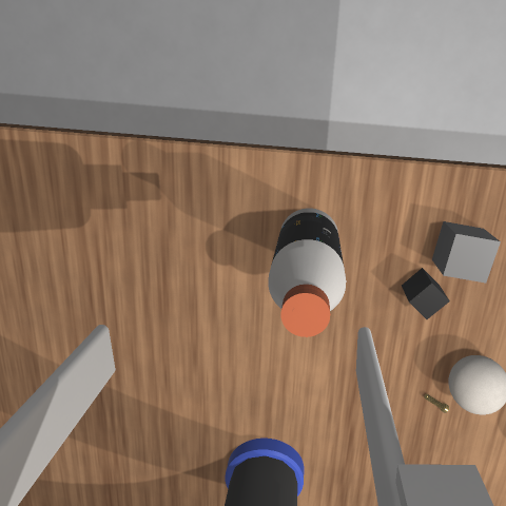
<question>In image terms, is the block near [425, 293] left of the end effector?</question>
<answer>no</answer>
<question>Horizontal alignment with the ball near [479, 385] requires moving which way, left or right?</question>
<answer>My answer: right.</answer>
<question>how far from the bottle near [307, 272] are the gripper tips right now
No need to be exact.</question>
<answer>Around 15cm, I'd say.</answer>
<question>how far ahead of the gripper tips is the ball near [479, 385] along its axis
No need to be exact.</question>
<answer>That'd be 22cm.</answer>
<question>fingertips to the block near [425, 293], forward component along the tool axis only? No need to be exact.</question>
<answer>Approximately 23cm.</answer>
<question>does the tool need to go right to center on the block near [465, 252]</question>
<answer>yes</answer>
